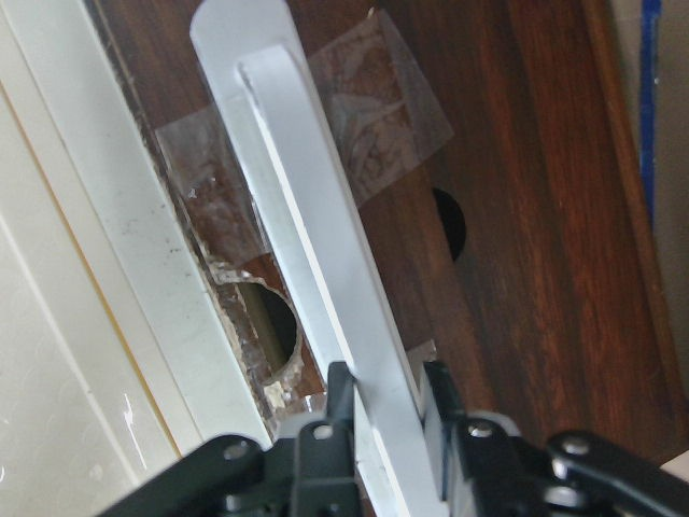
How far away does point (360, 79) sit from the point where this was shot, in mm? 194 millimetres
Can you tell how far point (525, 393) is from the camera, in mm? 231 millimetres
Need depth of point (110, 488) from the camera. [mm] 214 millimetres
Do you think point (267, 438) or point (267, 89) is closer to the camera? point (267, 89)
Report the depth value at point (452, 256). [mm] 213 millimetres
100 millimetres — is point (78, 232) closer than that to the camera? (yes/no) no
